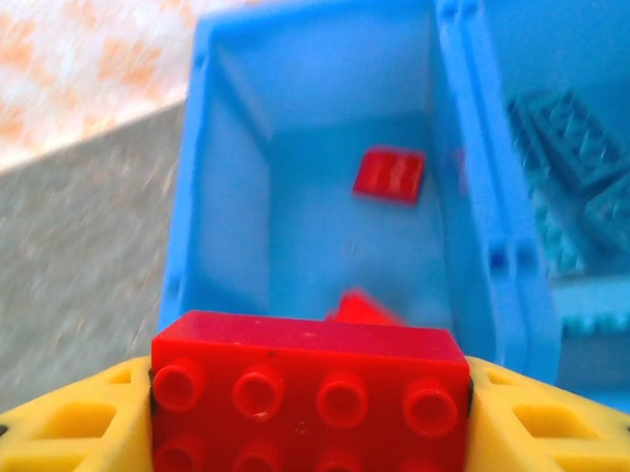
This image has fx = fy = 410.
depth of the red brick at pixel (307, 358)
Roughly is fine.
0.07 meters

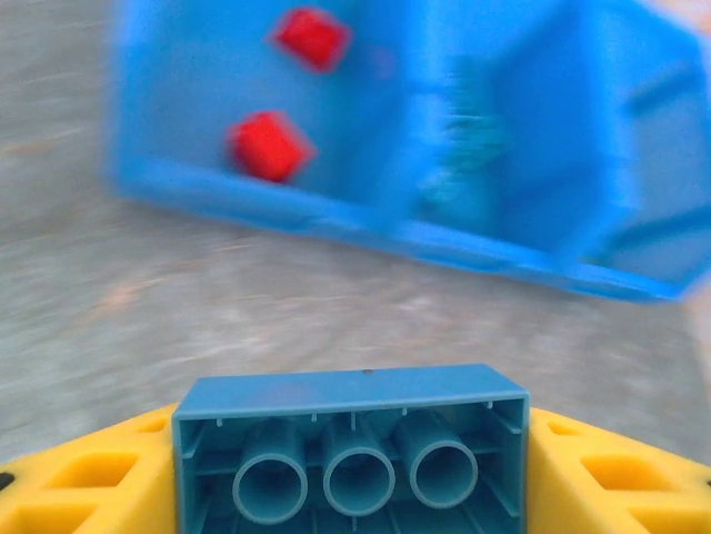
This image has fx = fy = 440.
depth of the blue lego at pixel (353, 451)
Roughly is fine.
0.08 meters

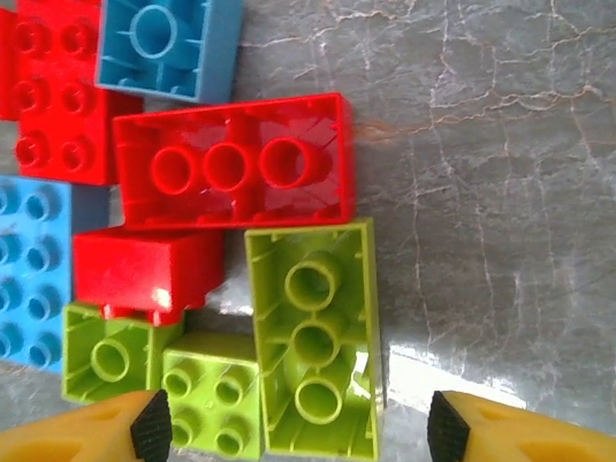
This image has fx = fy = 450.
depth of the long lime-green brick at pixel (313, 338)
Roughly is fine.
0.12 meters

